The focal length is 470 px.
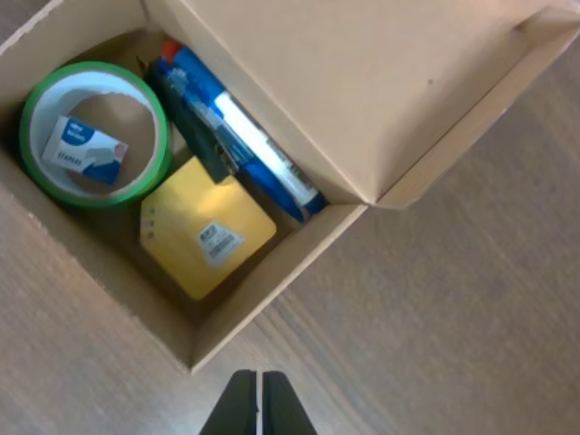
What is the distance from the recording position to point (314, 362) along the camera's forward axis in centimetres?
35.9

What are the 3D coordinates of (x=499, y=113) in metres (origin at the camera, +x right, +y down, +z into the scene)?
(0.103, -0.051, 0.236)

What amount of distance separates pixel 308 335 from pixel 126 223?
16.0 centimetres

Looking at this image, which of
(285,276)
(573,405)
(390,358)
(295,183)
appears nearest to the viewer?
(285,276)

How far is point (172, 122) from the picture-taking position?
0.317 metres

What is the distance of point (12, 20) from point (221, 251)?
0.725 ft

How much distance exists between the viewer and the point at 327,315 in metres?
0.360

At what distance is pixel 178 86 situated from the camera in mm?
300

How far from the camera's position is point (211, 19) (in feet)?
0.795

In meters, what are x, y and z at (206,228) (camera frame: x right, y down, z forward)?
(-0.059, 0.008, 0.323)

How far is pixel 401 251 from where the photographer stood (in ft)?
1.202

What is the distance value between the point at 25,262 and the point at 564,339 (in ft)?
1.400

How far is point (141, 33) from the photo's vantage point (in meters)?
0.325

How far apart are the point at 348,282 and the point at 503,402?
0.539 feet

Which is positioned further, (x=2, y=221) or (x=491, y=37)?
(x=2, y=221)

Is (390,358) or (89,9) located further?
(390,358)

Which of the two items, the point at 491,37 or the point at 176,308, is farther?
the point at 176,308

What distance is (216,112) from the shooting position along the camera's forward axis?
11.98 inches

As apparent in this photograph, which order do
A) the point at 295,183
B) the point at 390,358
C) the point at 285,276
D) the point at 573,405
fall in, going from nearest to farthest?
the point at 285,276, the point at 295,183, the point at 390,358, the point at 573,405

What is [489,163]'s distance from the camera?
0.374 metres

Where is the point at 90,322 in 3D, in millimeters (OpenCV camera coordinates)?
(-147, 78, 333)

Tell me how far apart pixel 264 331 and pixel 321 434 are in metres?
0.094

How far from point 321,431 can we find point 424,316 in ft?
0.395
